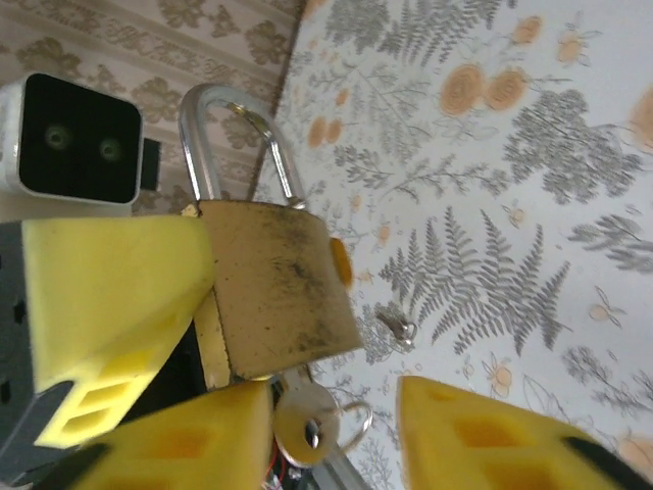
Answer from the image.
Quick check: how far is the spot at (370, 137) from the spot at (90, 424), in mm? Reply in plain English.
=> Roughly 348 millimeters.
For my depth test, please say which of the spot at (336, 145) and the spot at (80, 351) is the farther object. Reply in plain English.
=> The spot at (336, 145) is the farther one.
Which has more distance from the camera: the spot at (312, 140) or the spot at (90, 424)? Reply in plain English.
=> the spot at (312, 140)
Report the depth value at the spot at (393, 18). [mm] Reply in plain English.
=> The spot at (393, 18) sits about 392 millimeters away.
